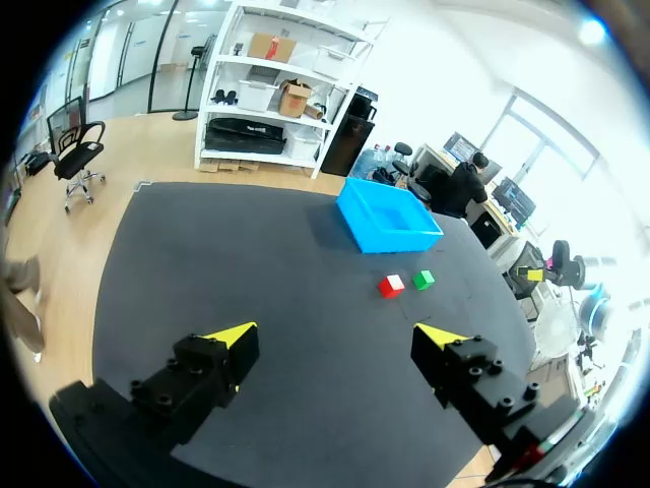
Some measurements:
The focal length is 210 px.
Input: In this picture, how far from the camera is pixel x=336, y=334?
Output: 0.9 feet
Input: In this picture, how far from the camera is pixel x=302, y=142?
Output: 5.4 feet
Input: In this picture, how far from the camera is pixel x=268, y=219?
Output: 1.2 feet
Input: In this picture, how far from the camera is pixel x=506, y=154?
Output: 7.1 feet
Input: In this picture, how far from the camera is pixel x=321, y=427?
Output: 0.6 feet
Input: In this picture, how far from the camera is pixel x=458, y=154?
Output: 8.0 feet
Input: How far does pixel x=307, y=115 lie from the point of view of this shot?
Output: 5.0 feet
